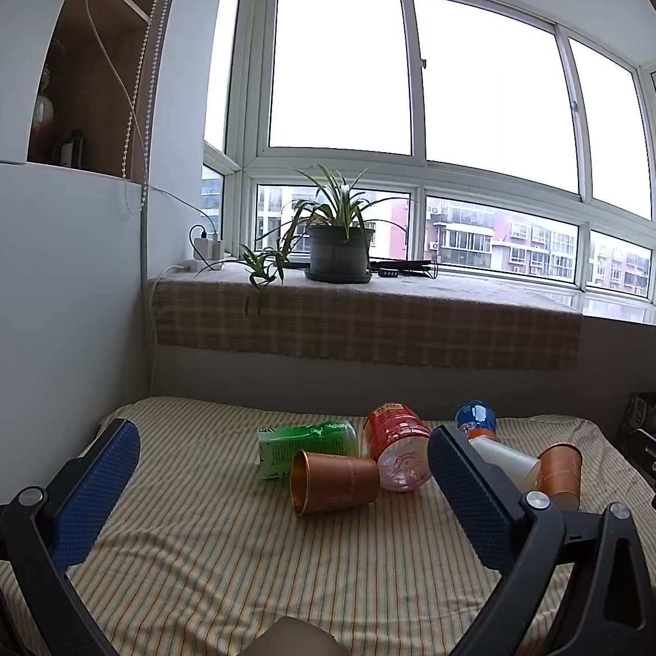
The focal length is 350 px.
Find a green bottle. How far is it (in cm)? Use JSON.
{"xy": [307, 440], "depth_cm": 38.5}
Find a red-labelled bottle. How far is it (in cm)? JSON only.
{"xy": [395, 443], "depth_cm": 34.6}
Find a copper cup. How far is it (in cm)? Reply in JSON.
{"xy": [332, 481], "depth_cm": 31.5}
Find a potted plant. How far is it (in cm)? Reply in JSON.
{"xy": [335, 245], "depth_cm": 68.7}
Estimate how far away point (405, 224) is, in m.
1.279
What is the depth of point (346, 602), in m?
0.219
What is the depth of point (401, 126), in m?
1.171
